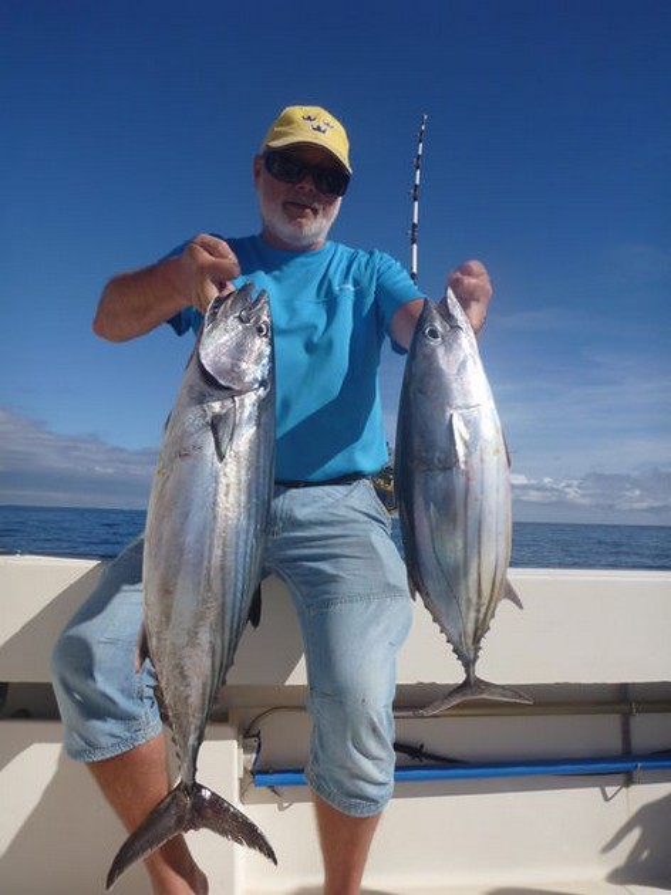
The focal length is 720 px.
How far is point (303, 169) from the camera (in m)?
1.33
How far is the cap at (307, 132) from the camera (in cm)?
139.5
